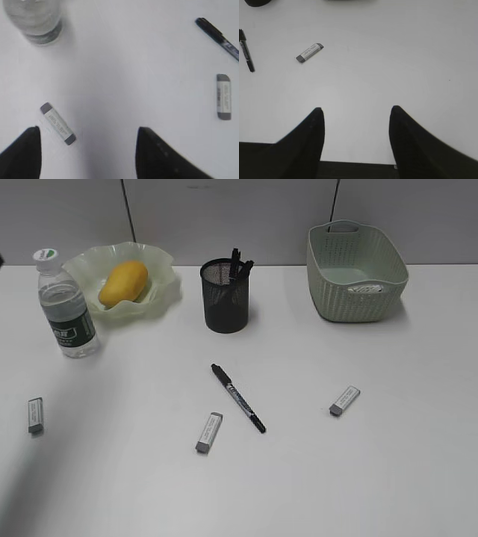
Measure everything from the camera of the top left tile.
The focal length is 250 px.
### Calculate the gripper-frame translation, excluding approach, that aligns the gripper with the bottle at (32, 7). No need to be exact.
left: 0.05m; up: 0.05m

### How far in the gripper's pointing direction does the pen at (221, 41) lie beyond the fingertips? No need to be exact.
0.26m

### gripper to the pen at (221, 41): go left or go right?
right

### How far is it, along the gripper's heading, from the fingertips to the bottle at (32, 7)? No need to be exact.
0.13m

